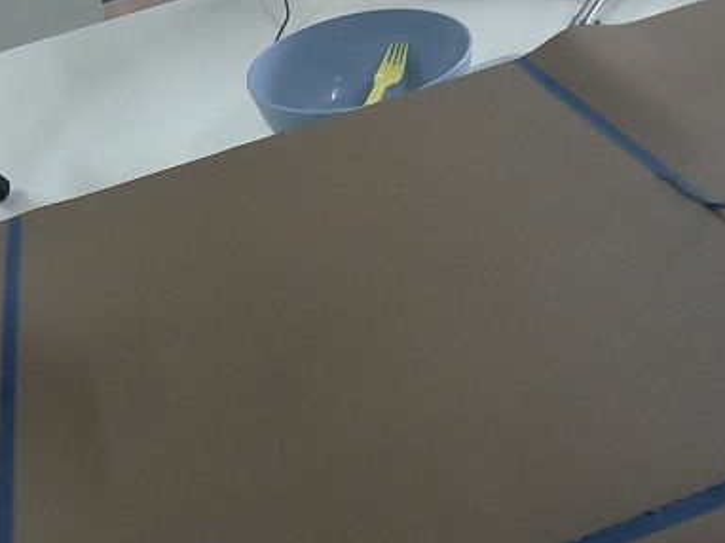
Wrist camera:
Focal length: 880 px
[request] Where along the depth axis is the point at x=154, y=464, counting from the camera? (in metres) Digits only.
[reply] 0.422
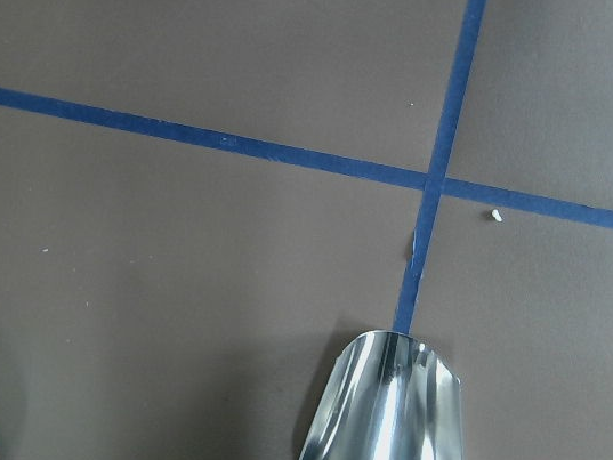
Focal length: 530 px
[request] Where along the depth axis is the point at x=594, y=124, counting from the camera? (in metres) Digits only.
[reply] 0.299
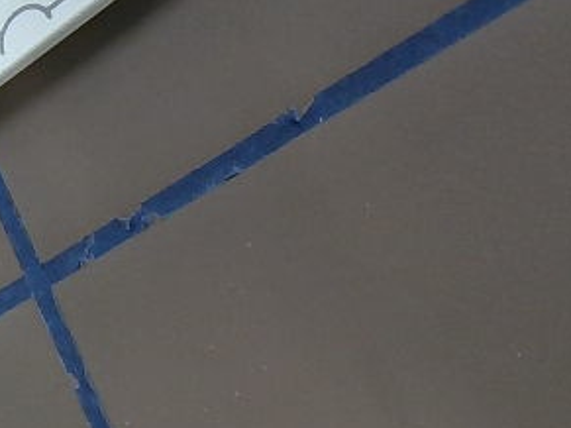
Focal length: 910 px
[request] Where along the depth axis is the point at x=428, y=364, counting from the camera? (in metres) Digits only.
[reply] 0.309
